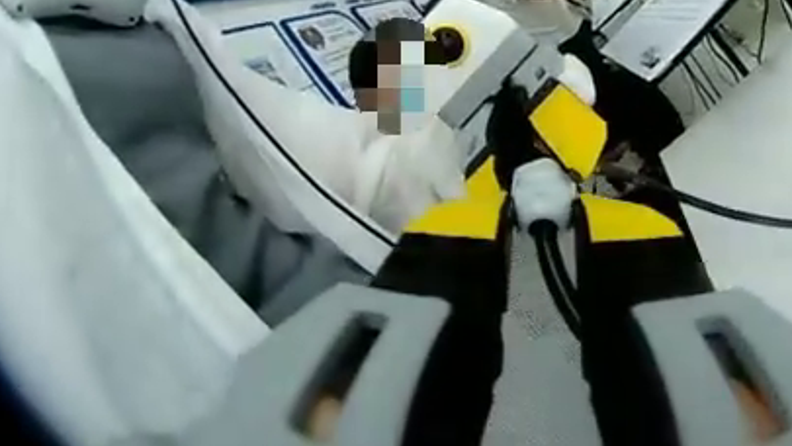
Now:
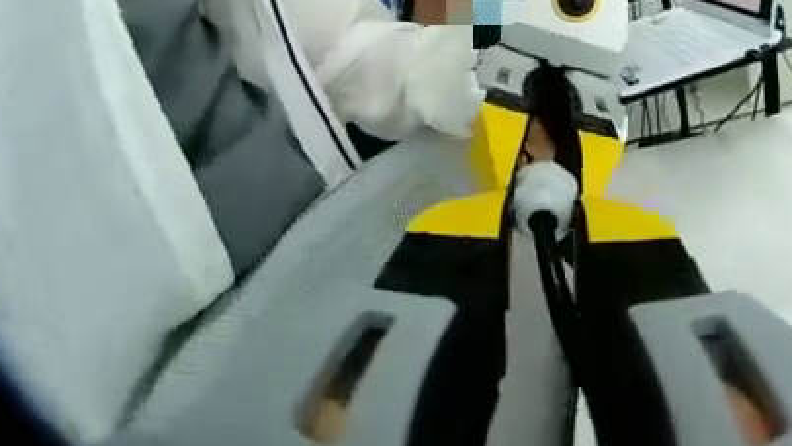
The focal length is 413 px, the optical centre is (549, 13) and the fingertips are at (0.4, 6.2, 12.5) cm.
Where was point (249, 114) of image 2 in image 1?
[299, 255]
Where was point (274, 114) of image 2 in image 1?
[322, 249]
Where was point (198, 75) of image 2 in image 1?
[234, 232]
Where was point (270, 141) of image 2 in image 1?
[323, 269]
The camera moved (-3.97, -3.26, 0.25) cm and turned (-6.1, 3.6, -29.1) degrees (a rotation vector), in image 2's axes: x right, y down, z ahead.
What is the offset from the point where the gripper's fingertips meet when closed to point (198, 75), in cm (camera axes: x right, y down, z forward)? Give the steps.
Same point in image 1: (234, 232)
Lens distortion: too large to triangulate
Depth: about 16.6 cm
Right of the camera: about -19.6 cm
Down from the camera: about 3.4 cm
Offset = (right, down, depth) - fingertips = (-19.6, 3.4, 16.6) - (0.4, 6.2, 12.5) = (-20.0, -2.8, 4.1) cm
If I closed now, would that point be between the fingertips? no
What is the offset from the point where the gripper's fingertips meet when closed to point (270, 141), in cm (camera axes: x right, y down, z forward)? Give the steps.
Same point in image 1: (323, 269)
Lens distortion: large, but it mostly cancels out here
Corrected for the turn = (323, 269) rotated by (6.1, -3.6, 29.1) degrees = (213, 78)
Disparity in y = 78 - 141 = -63 px
Pixels from centre = 78 - 13 = 65 px
Depth = (focal length * move down - pixels from centre * move ahead) / disparity = (413 * (-3.26) - 65 * 0.25) / (-63) = (-1346.38 - 16.25) / (-63) = -1362.63 / (-63) = 21.6 cm
Right of the camera: about -18.3 cm
Down from the camera: about 8.4 cm
Offset = (right, down, depth) - fingertips = (-18.3, 8.4, 21.6) - (0.4, 6.2, 12.5) = (-18.7, 2.2, 9.1) cm
If I closed now, would that point be between the fingertips? no
